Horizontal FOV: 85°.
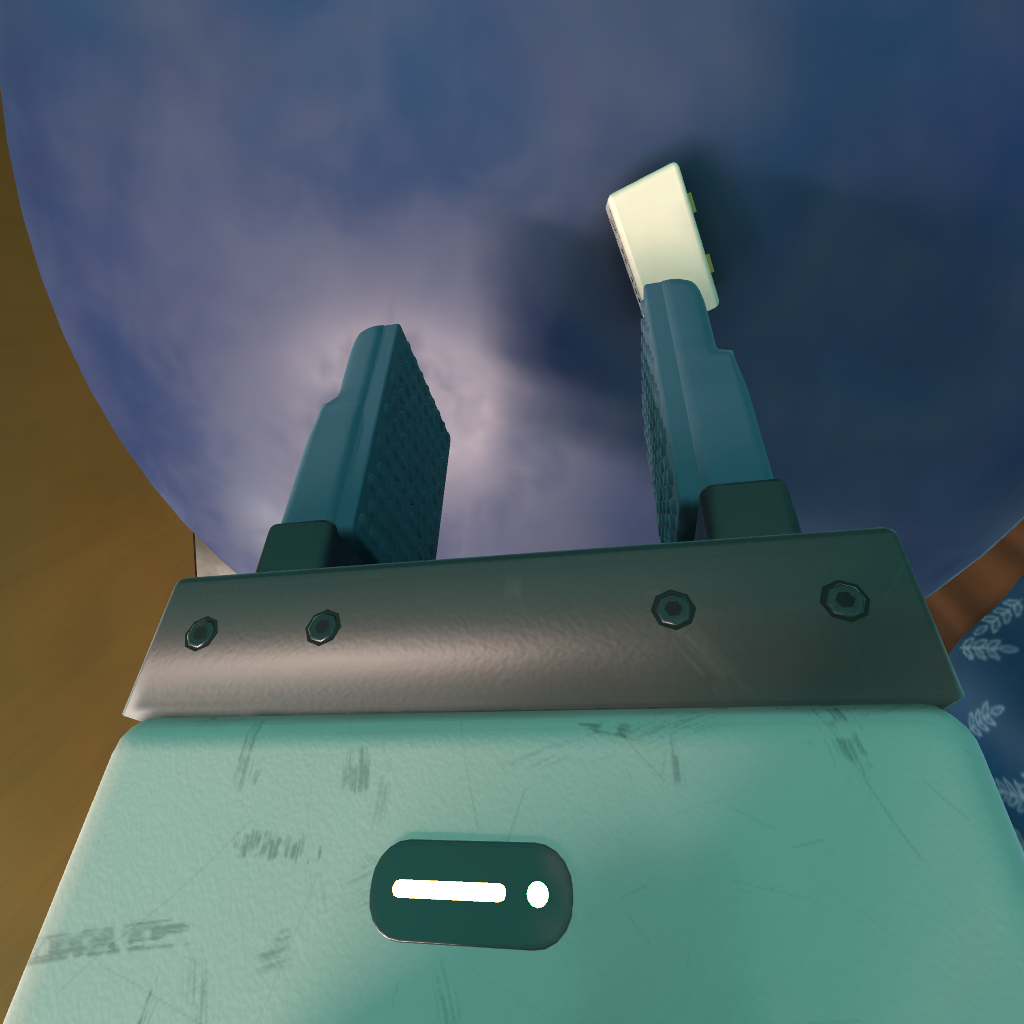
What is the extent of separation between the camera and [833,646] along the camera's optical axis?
2.23 inches

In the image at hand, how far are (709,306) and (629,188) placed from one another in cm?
3.5

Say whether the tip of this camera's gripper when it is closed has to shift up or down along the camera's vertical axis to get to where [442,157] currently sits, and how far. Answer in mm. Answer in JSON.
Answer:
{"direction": "up", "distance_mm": 70}

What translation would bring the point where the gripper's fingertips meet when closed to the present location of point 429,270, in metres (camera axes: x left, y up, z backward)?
(0.030, 0.043, -0.044)

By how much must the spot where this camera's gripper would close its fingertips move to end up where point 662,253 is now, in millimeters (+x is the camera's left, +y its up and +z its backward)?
(-34, 33, -13)

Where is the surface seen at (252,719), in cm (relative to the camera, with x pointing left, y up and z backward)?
(3.1, -2.5, -6.6)

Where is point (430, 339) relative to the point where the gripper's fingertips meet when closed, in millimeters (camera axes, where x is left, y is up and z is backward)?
(31, 24, -53)

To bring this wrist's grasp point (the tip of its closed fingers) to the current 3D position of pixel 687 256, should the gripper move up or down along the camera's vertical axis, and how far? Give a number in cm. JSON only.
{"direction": "up", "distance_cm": 3.3}

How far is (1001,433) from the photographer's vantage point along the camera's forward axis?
7.06 inches

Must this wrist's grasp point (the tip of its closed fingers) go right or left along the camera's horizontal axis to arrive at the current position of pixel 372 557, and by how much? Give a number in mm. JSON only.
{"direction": "left", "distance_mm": 29}

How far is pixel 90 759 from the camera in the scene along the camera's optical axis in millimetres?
550

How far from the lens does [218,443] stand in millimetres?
213

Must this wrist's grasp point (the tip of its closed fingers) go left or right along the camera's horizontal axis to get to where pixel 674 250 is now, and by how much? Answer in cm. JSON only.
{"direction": "right", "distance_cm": 3.6}

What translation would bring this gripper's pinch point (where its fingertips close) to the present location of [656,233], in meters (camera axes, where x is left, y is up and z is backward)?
(-0.032, 0.038, -0.011)

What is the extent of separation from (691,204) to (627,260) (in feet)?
0.07

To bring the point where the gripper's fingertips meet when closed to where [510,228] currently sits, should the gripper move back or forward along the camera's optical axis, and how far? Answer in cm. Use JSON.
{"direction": "forward", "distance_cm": 3.5}

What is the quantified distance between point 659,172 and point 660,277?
0.077 feet

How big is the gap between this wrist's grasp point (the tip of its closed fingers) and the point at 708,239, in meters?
0.08

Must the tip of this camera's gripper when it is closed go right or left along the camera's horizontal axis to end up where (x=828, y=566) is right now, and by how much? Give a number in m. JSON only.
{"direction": "right", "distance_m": 0.031}

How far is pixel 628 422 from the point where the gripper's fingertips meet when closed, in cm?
6.6
